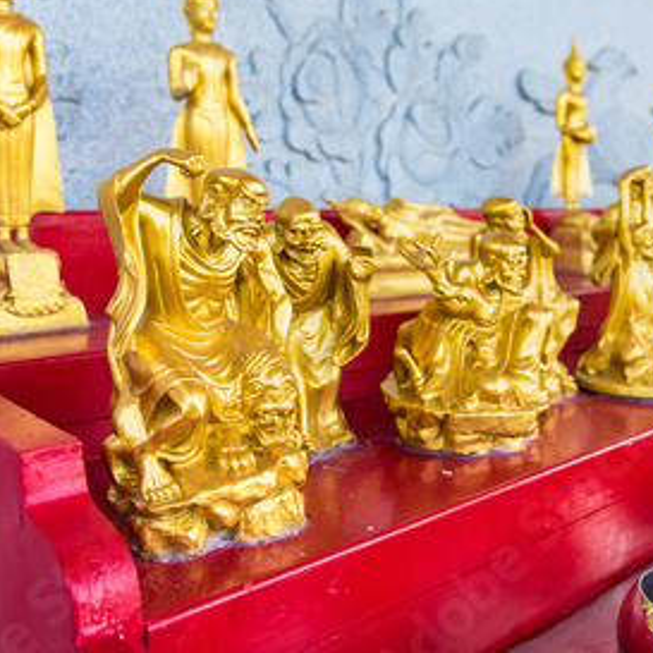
how far away is the bearded golden figure at (199, 364) from the statue pedestal at (17, 297)
A. 21.3 cm
B. 9.8 cm
Answer:
A. 21.3 cm
Looking at the bearded golden figure at (199, 364), how wide is it?
A. 17.1 cm
B. 9.7 cm
C. 30.1 cm
Answer:
B. 9.7 cm
Give me the longest visible dimension of the bearded golden figure at (199, 364).
A. 39.0 cm
B. 22.4 cm
C. 12.9 cm
Answer:
B. 22.4 cm
Give me the range from the camera to the statue base at (218, 510).
A. 62.7 cm
B. 33.7 cm
Answer:
A. 62.7 cm
